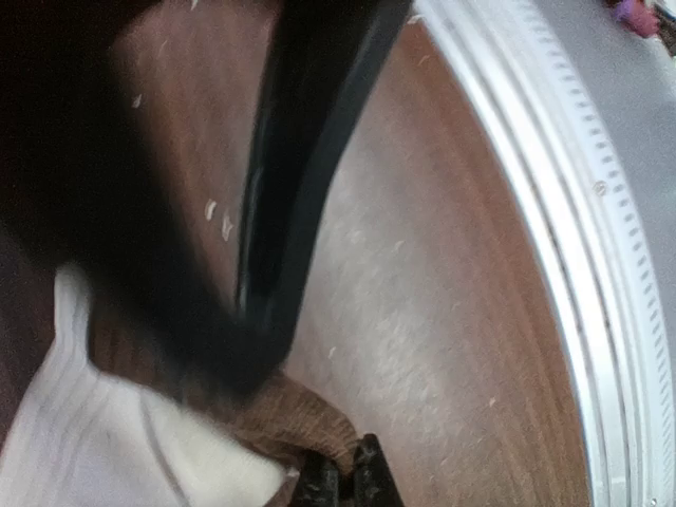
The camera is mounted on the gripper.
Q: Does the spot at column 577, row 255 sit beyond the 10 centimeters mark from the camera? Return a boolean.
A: true
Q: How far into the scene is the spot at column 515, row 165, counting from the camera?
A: around 16.5 centimeters
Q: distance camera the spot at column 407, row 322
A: around 13.6 centimeters
